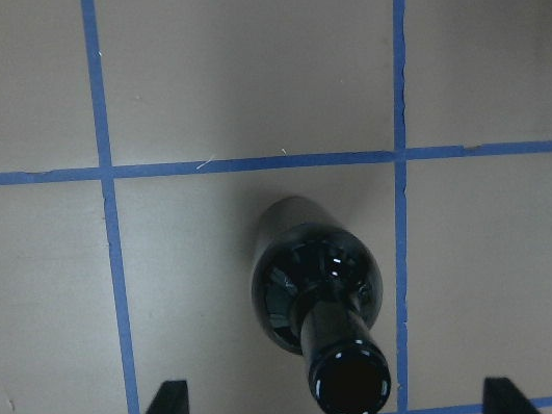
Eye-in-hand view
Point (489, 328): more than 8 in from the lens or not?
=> yes
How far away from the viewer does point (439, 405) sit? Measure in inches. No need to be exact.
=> 17
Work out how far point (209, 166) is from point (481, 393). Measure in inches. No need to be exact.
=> 13
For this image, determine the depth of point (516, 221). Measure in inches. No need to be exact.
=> 16
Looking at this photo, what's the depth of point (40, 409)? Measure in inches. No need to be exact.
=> 17
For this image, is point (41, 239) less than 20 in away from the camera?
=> yes
